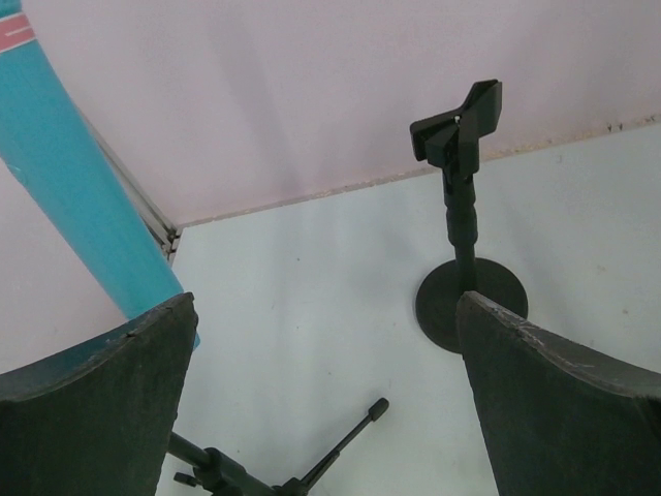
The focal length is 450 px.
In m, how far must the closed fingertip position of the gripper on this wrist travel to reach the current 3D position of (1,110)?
0.13

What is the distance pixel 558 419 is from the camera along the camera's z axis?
0.08m

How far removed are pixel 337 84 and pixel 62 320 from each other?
0.42 metres

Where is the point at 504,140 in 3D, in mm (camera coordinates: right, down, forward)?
(231, -144, 590)

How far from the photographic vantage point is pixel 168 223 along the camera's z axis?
2.305 ft

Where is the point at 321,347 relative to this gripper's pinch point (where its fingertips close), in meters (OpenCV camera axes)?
(-0.008, 0.088, 0.328)

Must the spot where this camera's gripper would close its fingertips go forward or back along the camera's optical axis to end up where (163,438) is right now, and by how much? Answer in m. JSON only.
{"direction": "back", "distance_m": 0.028}

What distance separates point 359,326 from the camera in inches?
18.95

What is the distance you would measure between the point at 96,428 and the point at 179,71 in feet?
1.69

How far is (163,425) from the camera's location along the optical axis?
12.1cm

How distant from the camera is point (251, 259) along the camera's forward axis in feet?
1.95

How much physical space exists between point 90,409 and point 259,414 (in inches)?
15.30

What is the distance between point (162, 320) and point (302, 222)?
497 mm

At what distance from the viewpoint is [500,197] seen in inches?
21.21

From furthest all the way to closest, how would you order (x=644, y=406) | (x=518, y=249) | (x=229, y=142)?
1. (x=229, y=142)
2. (x=518, y=249)
3. (x=644, y=406)

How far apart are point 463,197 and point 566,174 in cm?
27.8

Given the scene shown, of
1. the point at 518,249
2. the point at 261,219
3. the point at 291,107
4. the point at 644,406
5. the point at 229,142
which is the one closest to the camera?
the point at 644,406

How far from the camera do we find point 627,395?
6.6 cm

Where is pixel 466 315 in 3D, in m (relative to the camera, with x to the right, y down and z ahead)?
(0.043, 0.021, 0.139)

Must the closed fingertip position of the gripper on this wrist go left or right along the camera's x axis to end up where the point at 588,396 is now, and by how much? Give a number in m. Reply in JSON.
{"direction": "right", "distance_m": 0.045}

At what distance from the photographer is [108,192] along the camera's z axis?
189mm

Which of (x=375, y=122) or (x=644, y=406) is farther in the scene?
(x=375, y=122)

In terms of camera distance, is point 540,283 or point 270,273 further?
point 270,273

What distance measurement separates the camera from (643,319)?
399 millimetres

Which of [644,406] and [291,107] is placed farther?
[291,107]

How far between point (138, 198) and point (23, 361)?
10.99 inches

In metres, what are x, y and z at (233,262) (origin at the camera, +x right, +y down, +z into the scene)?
(-0.130, 0.020, 0.600)
